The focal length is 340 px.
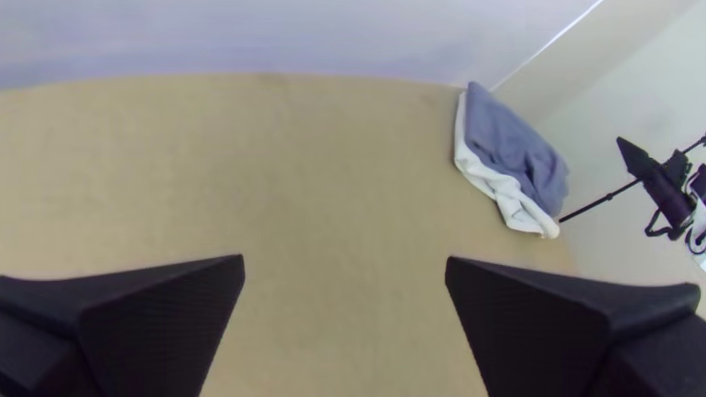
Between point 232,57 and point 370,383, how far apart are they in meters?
0.525

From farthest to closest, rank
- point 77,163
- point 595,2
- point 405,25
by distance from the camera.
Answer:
1. point 595,2
2. point 405,25
3. point 77,163

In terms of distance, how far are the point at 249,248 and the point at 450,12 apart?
0.607 metres

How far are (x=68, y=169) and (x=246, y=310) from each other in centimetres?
22.9

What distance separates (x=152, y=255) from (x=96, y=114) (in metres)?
0.170

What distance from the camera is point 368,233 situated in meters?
0.417

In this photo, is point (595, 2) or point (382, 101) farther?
point (595, 2)

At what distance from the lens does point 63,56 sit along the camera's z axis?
0.329 metres

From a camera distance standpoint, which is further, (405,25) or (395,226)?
(405,25)

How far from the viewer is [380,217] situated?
0.438 meters

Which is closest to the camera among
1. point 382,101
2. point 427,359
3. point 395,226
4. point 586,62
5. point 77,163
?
point 77,163

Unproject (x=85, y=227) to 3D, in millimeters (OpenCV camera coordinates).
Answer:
(-245, 31, 245)

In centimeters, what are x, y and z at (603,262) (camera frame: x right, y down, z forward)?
(143.7, 39.0, 156.2)

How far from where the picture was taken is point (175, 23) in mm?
396

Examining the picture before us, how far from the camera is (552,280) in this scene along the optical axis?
0.067 metres

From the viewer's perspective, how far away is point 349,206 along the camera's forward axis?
16.48 inches

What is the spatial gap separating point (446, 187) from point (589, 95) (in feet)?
5.427

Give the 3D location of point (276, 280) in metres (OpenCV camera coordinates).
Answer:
(-0.076, 0.083, 0.332)

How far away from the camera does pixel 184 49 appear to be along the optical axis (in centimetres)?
44.9

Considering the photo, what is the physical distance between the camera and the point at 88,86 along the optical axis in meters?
0.289

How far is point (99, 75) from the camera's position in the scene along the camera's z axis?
0.404 m

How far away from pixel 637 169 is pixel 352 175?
47.5 centimetres

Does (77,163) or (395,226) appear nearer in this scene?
(77,163)
